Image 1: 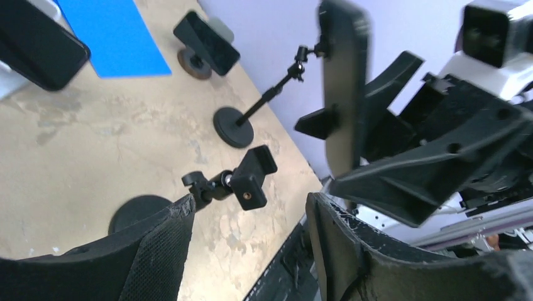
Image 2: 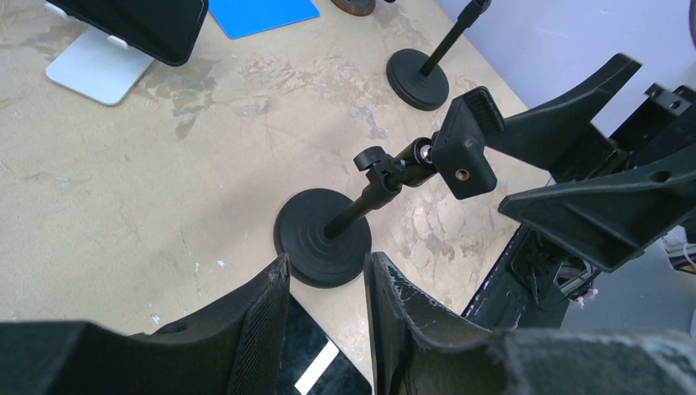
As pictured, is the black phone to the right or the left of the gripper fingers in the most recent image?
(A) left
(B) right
A
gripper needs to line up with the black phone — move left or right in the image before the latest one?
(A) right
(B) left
B
